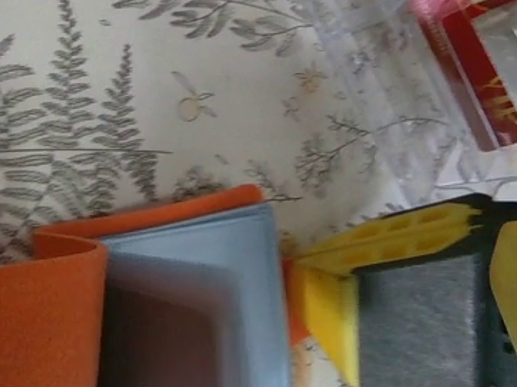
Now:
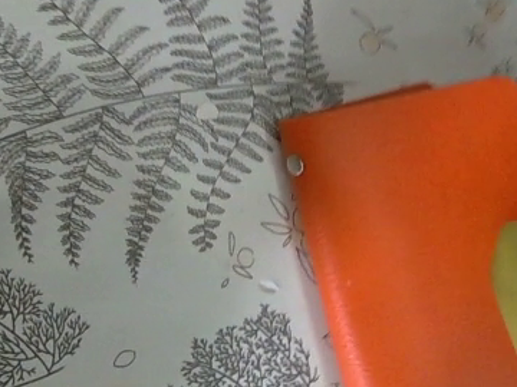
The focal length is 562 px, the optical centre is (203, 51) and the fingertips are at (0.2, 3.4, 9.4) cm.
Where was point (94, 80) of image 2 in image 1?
out of view
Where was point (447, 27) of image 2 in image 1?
[266, 97]
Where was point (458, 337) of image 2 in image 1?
out of view
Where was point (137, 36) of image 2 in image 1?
out of view
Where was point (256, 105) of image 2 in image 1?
[54, 174]
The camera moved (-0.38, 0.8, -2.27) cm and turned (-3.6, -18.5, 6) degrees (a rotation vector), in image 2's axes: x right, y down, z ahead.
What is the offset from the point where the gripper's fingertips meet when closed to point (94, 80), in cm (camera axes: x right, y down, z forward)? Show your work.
In image 1: out of view, so can't triangulate
Depth by eye ≈ 17.0 cm
Right of the camera = (x - centre x) × depth / focal length = (94 - 203) × 17.0 / 562 = -3.3 cm
Down from the camera = (y - centre y) × depth / focal length = (80 - 51) × 17.0 / 562 = 0.9 cm
From the fingertips = (right, down, depth) - fingertips = (-3.3, 0.9, 17.0) - (0.2, 3.4, 9.4) = (-3.5, -2.5, 7.6) cm
Is that point where the fingertips would close? no
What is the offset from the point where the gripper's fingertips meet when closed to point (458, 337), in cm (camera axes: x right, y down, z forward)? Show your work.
In image 1: out of view, so can't triangulate
Depth by eye ≈ 16.6 cm
Right of the camera ≈ 7.7 cm
Down from the camera ≈ 8.6 cm
From the fingertips = (right, down, depth) - fingertips = (7.7, 8.6, 16.6) - (0.2, 3.4, 9.4) = (7.5, 5.2, 7.2) cm
Is that point where the fingertips would close? no
